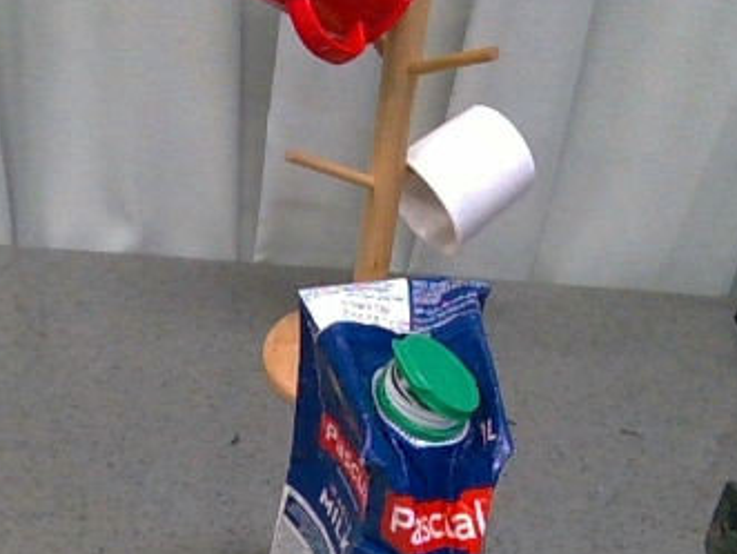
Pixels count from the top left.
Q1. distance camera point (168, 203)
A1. 68.7 centimeters

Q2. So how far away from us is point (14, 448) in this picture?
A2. 49.0 centimeters

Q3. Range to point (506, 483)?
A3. 52.7 centimeters

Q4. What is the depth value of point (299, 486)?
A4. 33.9 centimeters

